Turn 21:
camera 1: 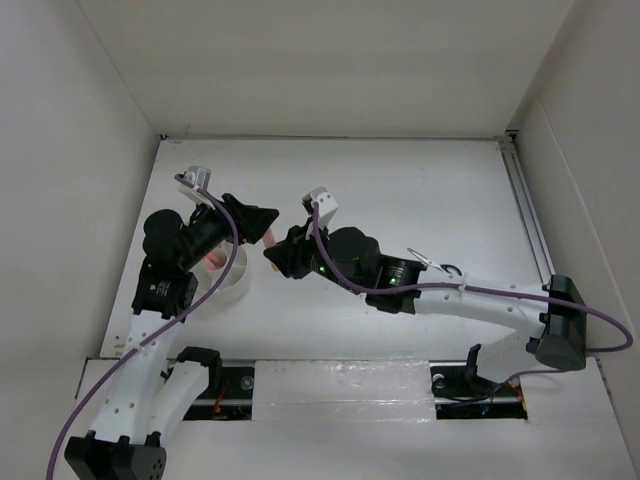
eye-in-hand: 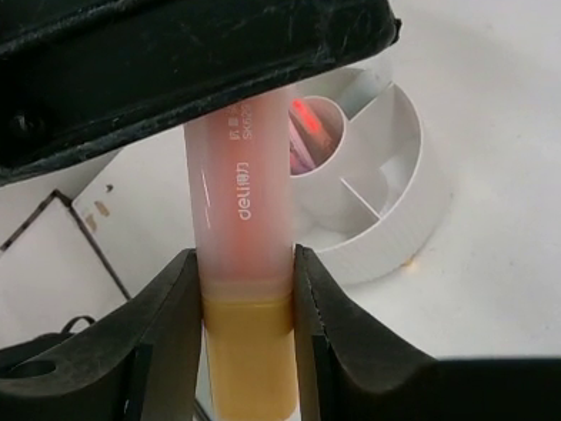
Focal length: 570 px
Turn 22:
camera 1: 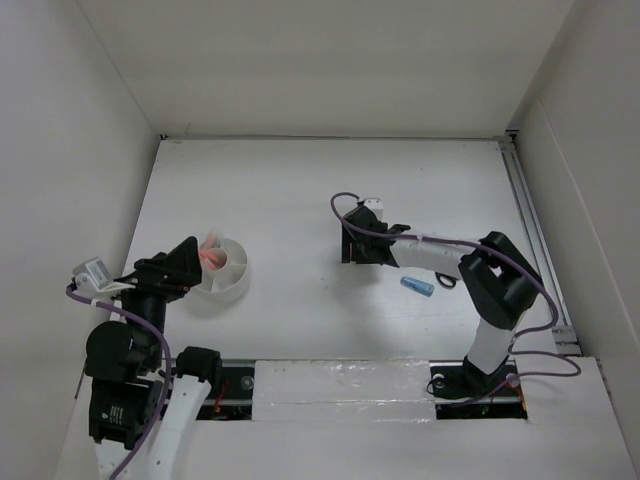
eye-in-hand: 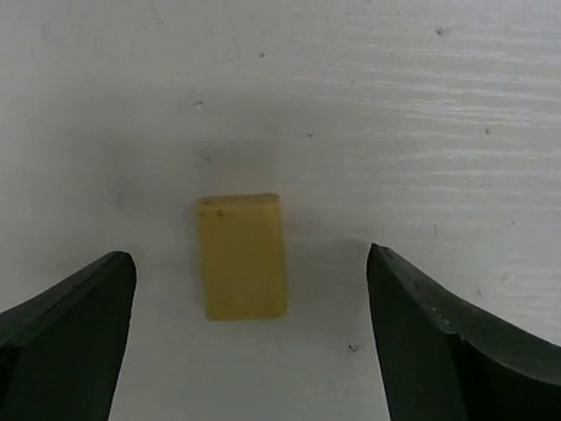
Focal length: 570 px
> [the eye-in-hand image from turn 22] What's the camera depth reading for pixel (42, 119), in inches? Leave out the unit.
6.0
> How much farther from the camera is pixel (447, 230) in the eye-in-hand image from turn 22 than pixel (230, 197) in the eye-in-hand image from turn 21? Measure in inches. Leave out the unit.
1.0
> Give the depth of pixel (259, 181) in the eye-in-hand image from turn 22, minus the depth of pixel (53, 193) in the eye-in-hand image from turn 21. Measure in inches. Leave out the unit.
-19.0
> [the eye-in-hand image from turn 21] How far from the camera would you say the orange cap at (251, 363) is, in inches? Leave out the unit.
5.6
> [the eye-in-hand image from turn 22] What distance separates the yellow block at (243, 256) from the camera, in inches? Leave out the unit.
5.8
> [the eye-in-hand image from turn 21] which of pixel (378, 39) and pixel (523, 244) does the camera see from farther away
pixel (523, 244)
